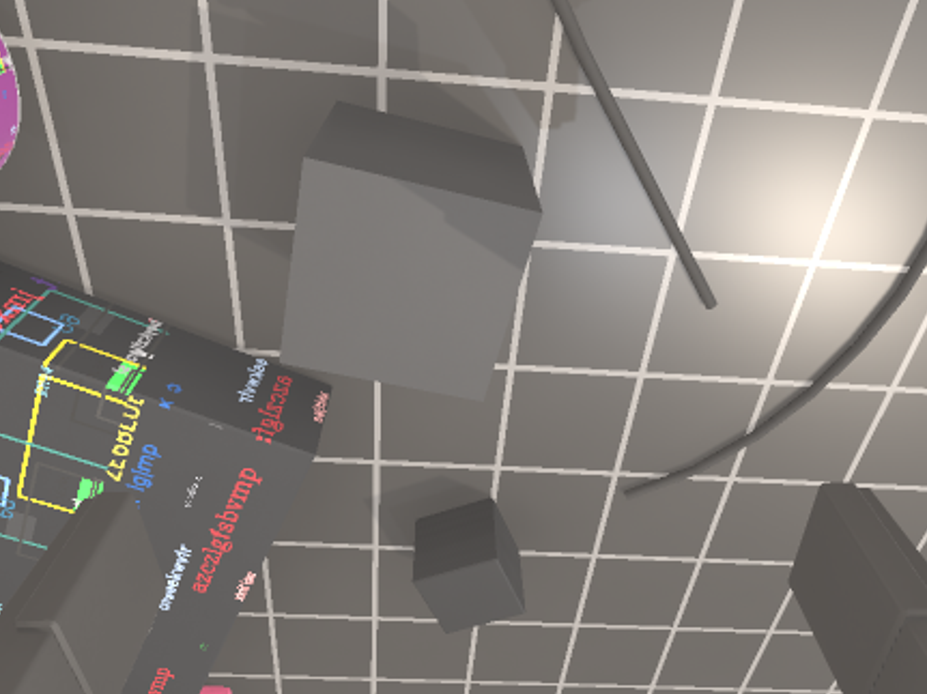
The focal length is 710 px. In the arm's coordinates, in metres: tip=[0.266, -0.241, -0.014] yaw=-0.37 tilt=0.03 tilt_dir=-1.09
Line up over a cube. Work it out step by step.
Cube: at (467, 566)
Going straight down, the gripper lands at: (468, 336)
Error right in the image ~ -0.001 m
Error up in the image ~ -0.096 m
Image right, in the arm's axes = (cos(yaw), sin(yaw)) = (cos(-0.37), sin(-0.37)) = (0.932, -0.362)
Image up, in the arm's axes = (-sin(yaw), cos(yaw)) = (0.362, 0.932)
Move = error right * image right + error up * image up = -0.001 * (0.932, -0.362) + (-0.096) * (0.362, 0.932) = (-0.036, -0.089) m
Target = tip + move = (0.266, -0.241) + (-0.036, -0.089) = (0.230, -0.330) m
Length of the move = sqrt((-0.036)**2 + (-0.089)**2) = 0.096 m
Already lined up (within 0.02 m)? 0.096 >= 0.02, so no
